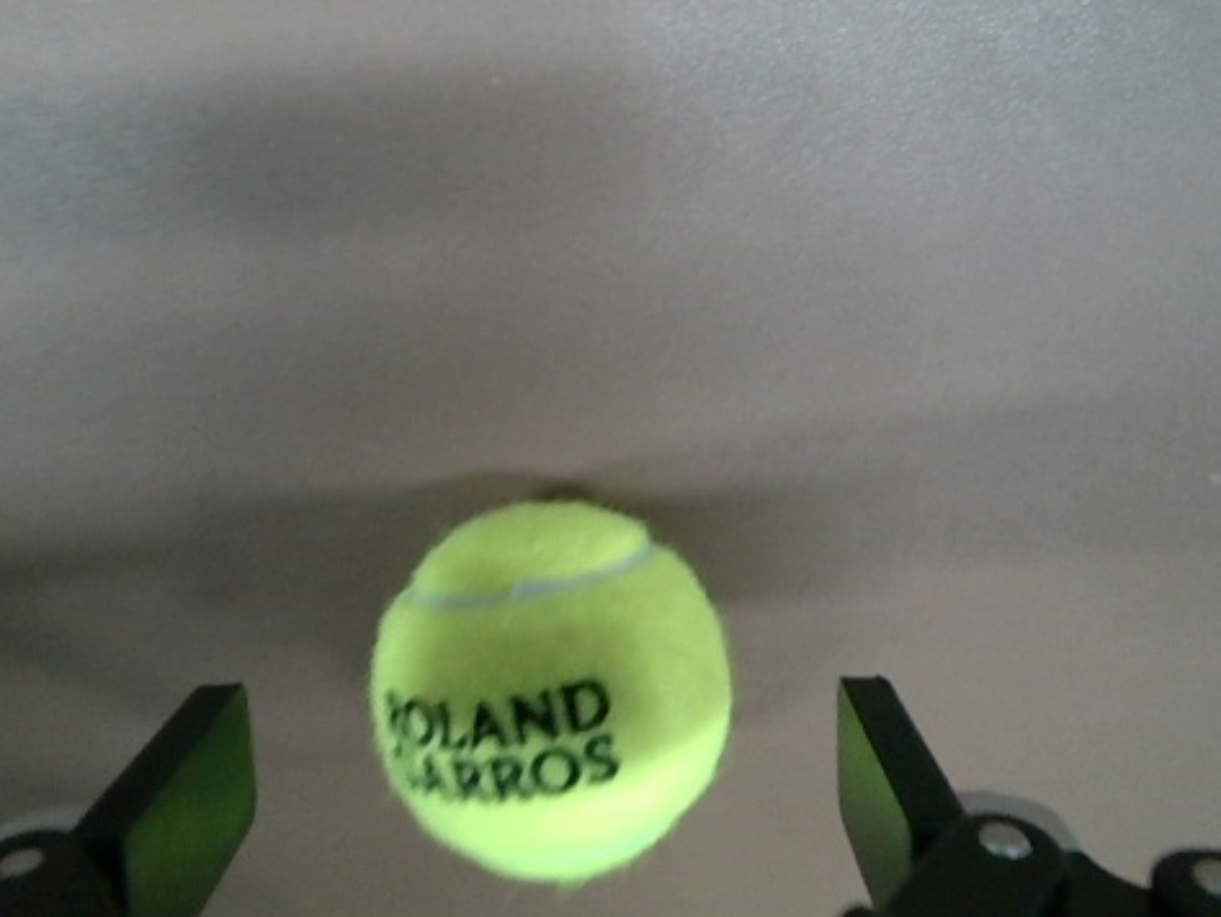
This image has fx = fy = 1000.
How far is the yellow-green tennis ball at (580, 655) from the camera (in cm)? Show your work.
True size ≈ 6.5 cm
Opposite edges: (427, 831), (671, 552)
Apparent size = √((671 − 427)² + (831 − 552)²) = 371 px
Distance = focal length × true size / apparent size = 1000 × 6.5 / 371 = 17.5 cm
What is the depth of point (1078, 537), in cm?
21.6
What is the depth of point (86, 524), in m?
0.22
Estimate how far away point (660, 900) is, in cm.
24.1
